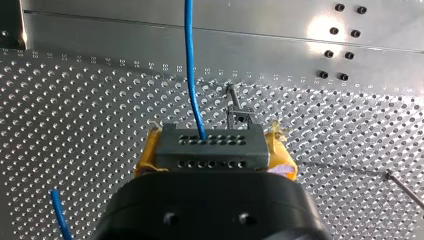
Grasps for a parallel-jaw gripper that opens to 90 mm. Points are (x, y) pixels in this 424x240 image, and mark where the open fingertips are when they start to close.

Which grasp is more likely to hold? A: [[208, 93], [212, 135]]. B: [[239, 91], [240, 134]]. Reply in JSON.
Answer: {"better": "B", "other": "misses"}

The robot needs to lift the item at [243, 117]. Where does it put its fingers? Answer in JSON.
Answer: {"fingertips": [[225, 96], [252, 130]]}

